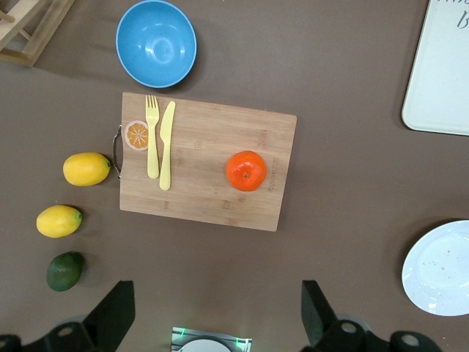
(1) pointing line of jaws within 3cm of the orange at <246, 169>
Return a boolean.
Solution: False
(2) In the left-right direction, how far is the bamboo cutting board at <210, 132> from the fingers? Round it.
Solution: 4cm to the left
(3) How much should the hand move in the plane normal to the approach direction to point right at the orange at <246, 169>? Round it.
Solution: 3cm to the right and 5cm up
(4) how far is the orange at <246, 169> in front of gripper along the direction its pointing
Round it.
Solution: 35cm
